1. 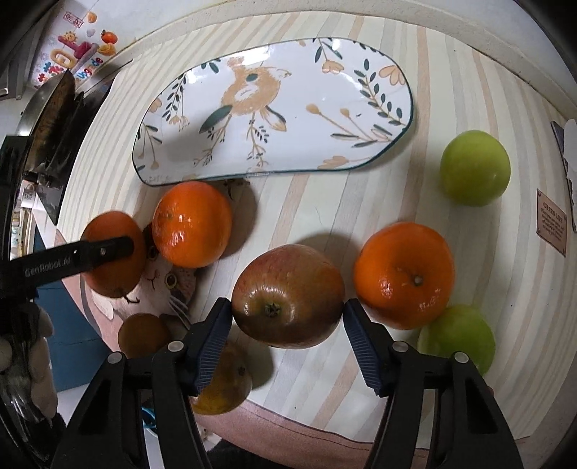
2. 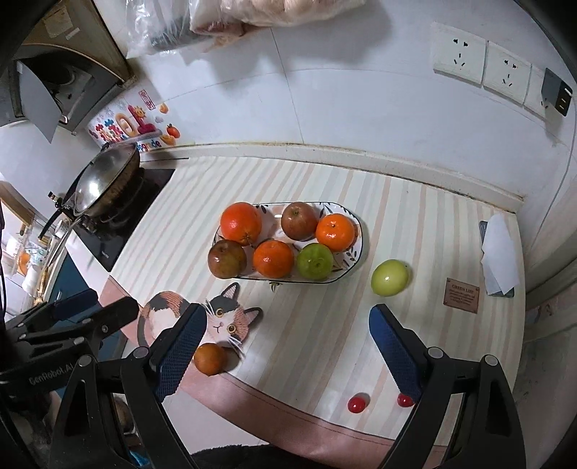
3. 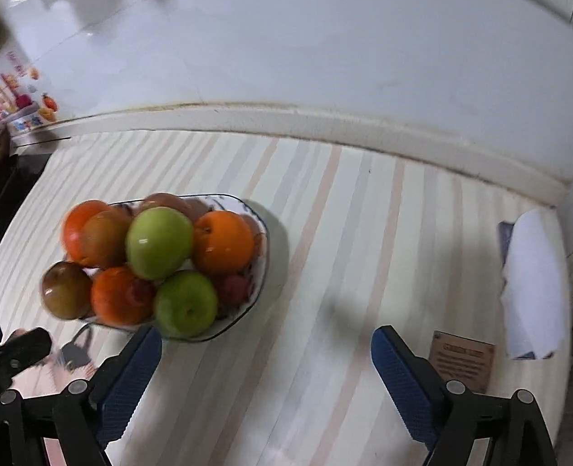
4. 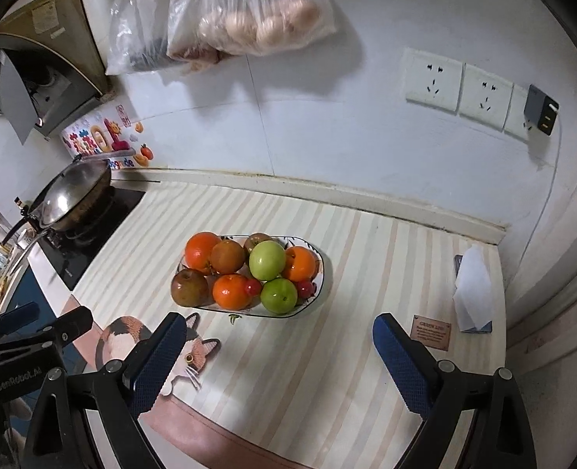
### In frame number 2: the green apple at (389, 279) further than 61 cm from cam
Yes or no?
no

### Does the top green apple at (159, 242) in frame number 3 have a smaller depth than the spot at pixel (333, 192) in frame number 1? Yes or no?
no

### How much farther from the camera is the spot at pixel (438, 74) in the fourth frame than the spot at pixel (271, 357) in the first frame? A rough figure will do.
8 cm

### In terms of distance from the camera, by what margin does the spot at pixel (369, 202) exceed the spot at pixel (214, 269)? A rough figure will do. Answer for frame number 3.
7 cm

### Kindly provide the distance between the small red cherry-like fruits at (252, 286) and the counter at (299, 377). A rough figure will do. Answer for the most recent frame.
15 cm

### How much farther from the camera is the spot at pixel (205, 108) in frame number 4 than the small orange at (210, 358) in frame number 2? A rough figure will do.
16 cm

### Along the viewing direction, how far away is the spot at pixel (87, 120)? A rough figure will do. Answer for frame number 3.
45 cm

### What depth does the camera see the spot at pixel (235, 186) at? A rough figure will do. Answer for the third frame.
33 cm

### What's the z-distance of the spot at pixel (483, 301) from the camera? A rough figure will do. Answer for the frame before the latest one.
22 cm

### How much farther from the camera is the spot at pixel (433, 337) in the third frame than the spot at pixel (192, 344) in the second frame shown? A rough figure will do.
12 cm

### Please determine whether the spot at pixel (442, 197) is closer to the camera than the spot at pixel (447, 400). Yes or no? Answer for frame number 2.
no

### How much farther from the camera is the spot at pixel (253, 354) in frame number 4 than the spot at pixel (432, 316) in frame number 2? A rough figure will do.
5 cm

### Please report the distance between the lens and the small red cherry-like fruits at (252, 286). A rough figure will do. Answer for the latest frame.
34 cm

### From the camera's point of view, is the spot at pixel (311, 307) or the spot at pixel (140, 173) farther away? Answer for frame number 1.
the spot at pixel (140, 173)

